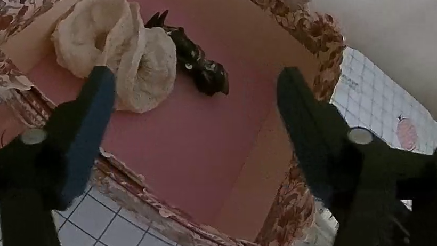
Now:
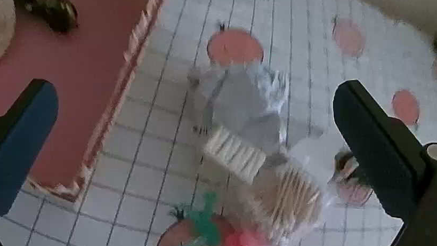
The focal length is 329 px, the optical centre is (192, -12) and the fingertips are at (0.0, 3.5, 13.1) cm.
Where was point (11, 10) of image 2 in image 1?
[174, 67]
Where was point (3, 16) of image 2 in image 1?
[167, 71]
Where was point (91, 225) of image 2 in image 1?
out of view
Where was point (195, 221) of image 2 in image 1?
out of view
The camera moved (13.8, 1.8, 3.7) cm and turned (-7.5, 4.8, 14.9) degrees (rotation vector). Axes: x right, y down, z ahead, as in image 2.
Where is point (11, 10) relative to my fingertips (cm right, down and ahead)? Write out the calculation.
In image 1: (174, 67)
Lens distortion: too large to triangulate
Depth by eye ≈ 26.9 cm
Right of the camera ≈ -16.7 cm
Down from the camera ≈ 2.1 cm
Offset = (right, down, depth) - fingertips = (-16.7, 2.1, 26.9) - (0.0, 3.5, 13.1) = (-16.7, -1.4, 13.8) cm
Between the fingers? no
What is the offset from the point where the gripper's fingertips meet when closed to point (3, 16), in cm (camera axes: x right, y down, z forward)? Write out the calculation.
In image 1: (167, 71)
Lens distortion: too large to triangulate
Depth by eye ≈ 26.3 cm
Right of the camera ≈ -17.2 cm
Down from the camera ≈ 2.6 cm
Offset = (right, down, depth) - fingertips = (-17.2, 2.6, 26.3) - (0.0, 3.5, 13.1) = (-17.2, -0.9, 13.2) cm
Between the fingers? no
